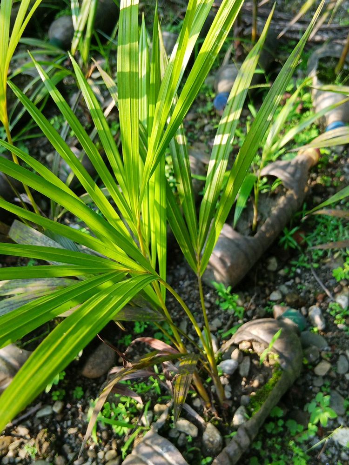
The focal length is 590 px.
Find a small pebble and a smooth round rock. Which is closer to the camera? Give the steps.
Small pebble: pixel (212, 440), depth ~ 82.5 cm
Smooth round rock: pixel (99, 362), depth ~ 94.2 cm
Depths: 82.5 < 94.2
Answer: small pebble
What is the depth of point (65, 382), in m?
0.938
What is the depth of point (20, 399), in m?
0.516
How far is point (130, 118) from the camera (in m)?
0.653
